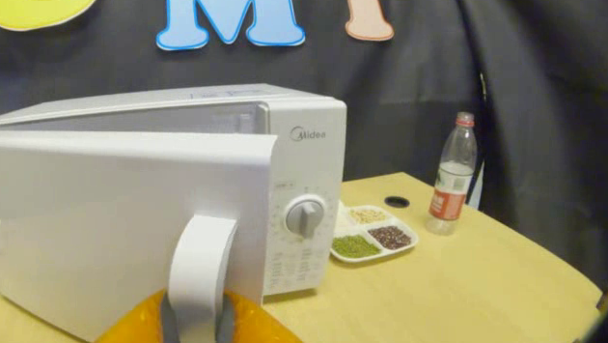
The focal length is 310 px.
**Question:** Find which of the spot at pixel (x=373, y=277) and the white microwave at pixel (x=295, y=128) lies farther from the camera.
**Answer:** Ranking the spot at pixel (x=373, y=277) and the white microwave at pixel (x=295, y=128) by depth, the farther comes out as the spot at pixel (x=373, y=277).

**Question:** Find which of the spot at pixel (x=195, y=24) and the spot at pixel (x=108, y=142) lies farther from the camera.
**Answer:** Ranking the spot at pixel (x=195, y=24) and the spot at pixel (x=108, y=142) by depth, the farther comes out as the spot at pixel (x=195, y=24).

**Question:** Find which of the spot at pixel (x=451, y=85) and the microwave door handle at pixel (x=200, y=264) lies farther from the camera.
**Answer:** Ranking the spot at pixel (x=451, y=85) and the microwave door handle at pixel (x=200, y=264) by depth, the farther comes out as the spot at pixel (x=451, y=85).

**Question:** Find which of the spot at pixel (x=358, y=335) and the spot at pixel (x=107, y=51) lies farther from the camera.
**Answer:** Ranking the spot at pixel (x=358, y=335) and the spot at pixel (x=107, y=51) by depth, the farther comes out as the spot at pixel (x=107, y=51).

